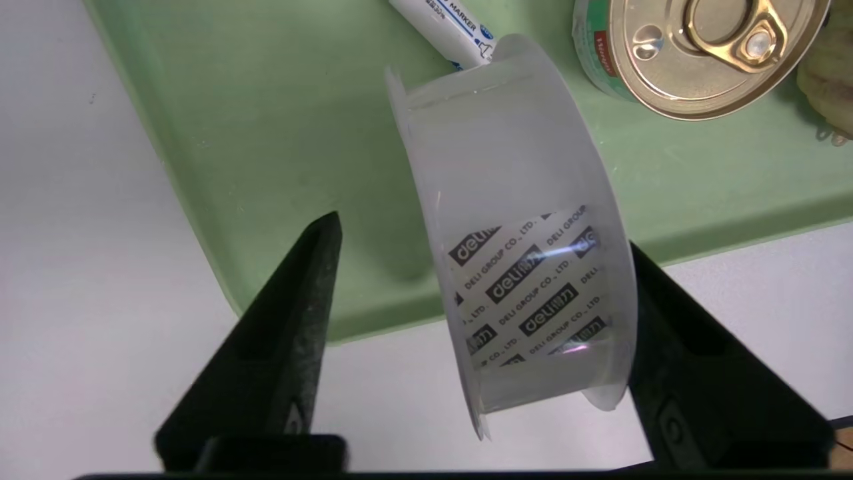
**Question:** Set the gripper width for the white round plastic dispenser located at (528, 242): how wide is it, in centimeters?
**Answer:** ~3.5 centimeters

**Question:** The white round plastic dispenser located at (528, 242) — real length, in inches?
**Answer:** ~3.0 inches

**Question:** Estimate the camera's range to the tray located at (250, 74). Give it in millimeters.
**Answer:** ~154 millimeters

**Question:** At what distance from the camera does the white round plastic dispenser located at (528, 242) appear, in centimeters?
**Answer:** ~8.1 centimeters

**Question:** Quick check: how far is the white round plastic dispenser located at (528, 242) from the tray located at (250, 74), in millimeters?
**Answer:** ~125 millimeters

